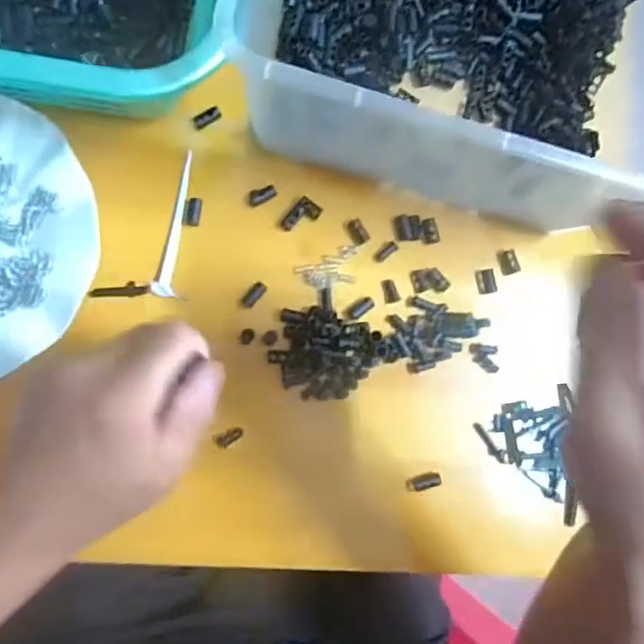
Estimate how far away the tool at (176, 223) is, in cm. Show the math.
Opposite edges: (187, 150), (169, 298)
Real span across the line of sight ≈ 10.0 cm
Span in the image = √((187 - 169)² + (298 - 150)²) = 149 px
Focal length ≈ 570 px
Depth = focal length × real span / span in the image = 570 × 10.0 / 149 = 38.3 cm
